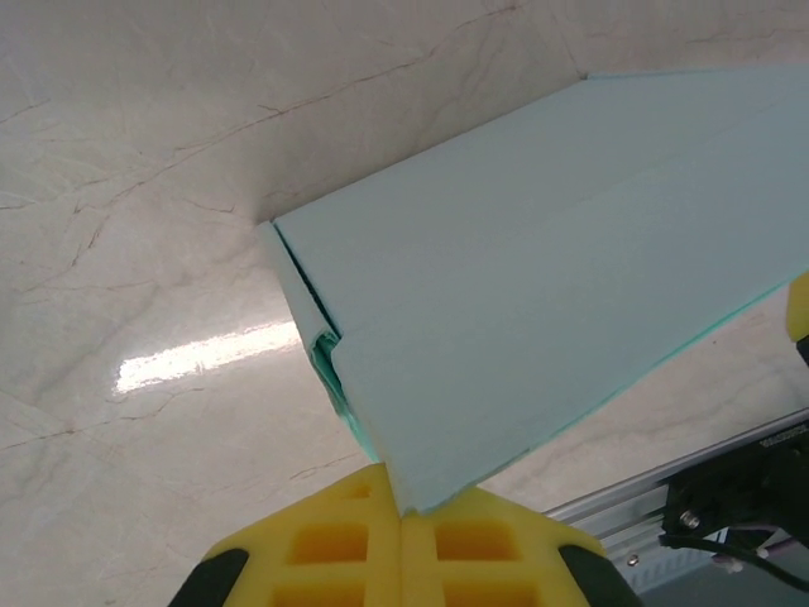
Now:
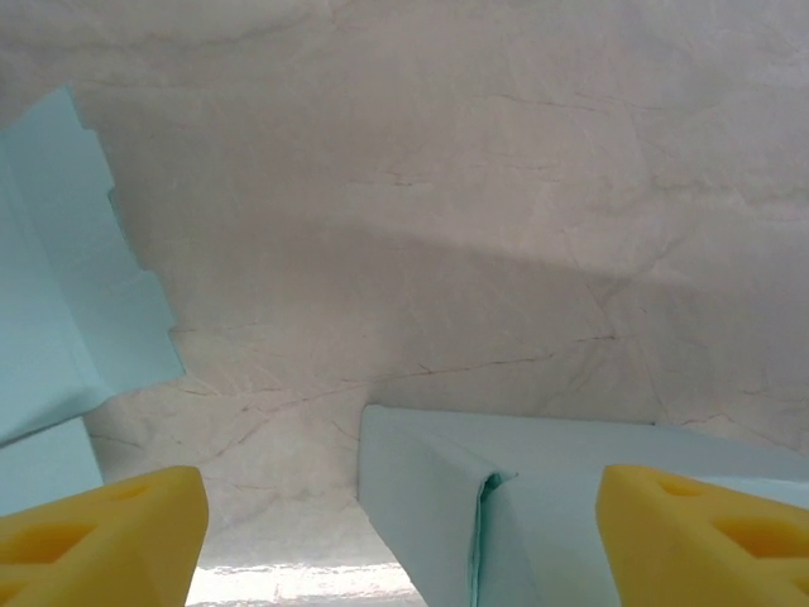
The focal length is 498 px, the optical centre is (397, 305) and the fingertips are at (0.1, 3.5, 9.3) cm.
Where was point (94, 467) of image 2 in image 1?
out of view
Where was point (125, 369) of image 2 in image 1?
out of view
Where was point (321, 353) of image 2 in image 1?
[136, 123]
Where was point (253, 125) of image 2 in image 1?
out of view
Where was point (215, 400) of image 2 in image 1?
[35, 209]
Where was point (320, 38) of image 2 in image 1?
out of view
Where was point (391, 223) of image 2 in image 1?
out of view
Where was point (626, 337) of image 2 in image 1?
[530, 3]
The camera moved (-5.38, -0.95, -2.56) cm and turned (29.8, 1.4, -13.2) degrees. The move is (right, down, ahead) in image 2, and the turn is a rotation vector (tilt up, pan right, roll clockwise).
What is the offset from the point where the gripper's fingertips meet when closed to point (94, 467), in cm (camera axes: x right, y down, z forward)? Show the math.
In image 1: out of view, so can't triangulate
Estimated depth ≈ 15.6 cm
Right of the camera = (x - centre x) · depth / focal length = (94 - 397) · 15.6 / 498 = -9.5 cm
Down from the camera = (y - centre y) · depth / focal length = (467 - 305) · 15.6 / 498 = 5.1 cm
Offset = (right, down, depth) - fingertips = (-9.5, 5.1, 15.6) - (0.1, 3.5, 9.3) = (-9.6, 1.6, 6.3) cm
Between the fingers? no
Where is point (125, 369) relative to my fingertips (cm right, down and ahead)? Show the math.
In image 1: out of view, so can't triangulate
Estimated depth ≈ 16.8 cm
Right of the camera = (x - centre x) · depth / focal length = (125 - 397) · 16.8 / 498 = -9.2 cm
Down from the camera = (y - centre y) · depth / focal length = (369 - 305) · 16.8 / 498 = 2.2 cm
Offset = (right, down, depth) - fingertips = (-9.2, 2.2, 16.8) - (0.1, 3.5, 9.3) = (-9.3, -1.3, 7.5) cm
Between the fingers? no
